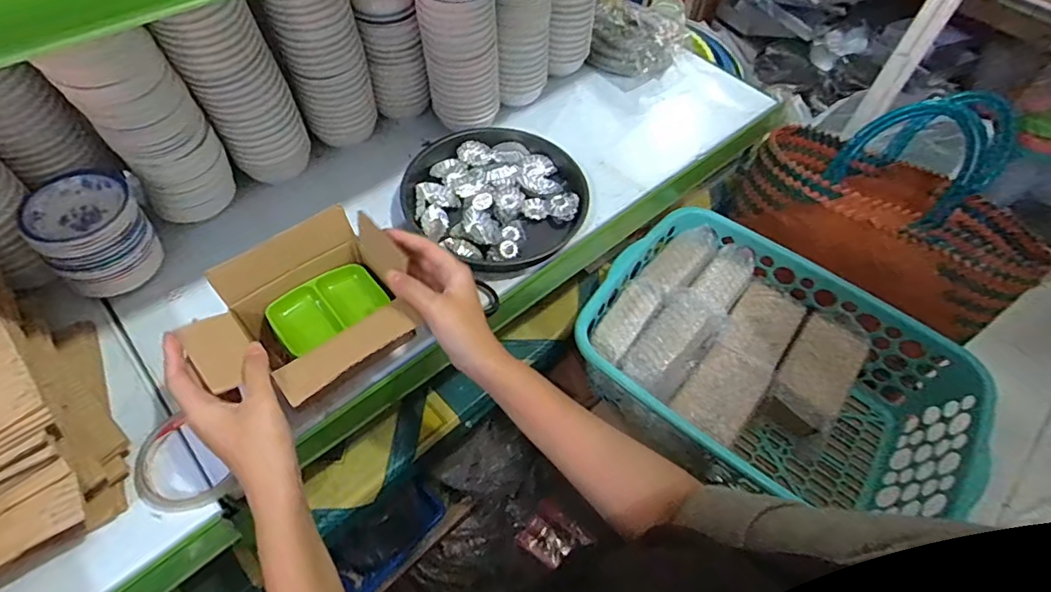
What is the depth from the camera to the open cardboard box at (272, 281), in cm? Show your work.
Edges: (196, 373), (406, 255)
Actual size across the line of sight ≈ 21.1 cm
Apparent size = √((406 − 196)² + (373 − 255)²) = 241 px
Focal length ≈ 530 px
Depth = focal length × actual size / apparent size = 530 × 21.1 / 241 = 46.4 cm
